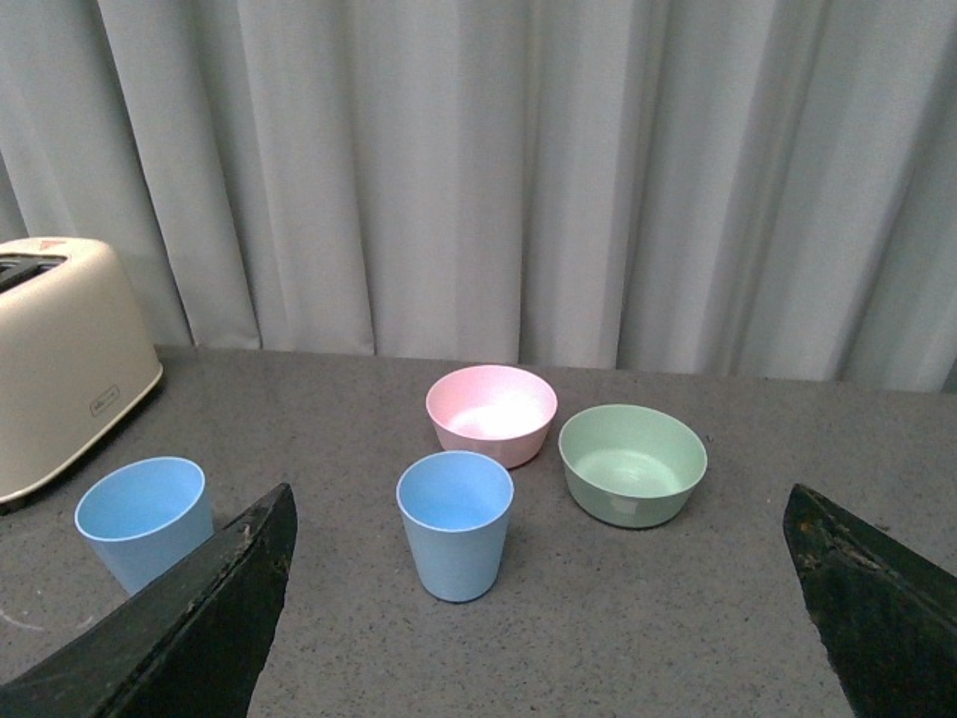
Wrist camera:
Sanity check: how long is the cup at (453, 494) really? 0.100 m
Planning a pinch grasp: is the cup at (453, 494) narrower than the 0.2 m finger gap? Yes
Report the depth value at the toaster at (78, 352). 0.524 m
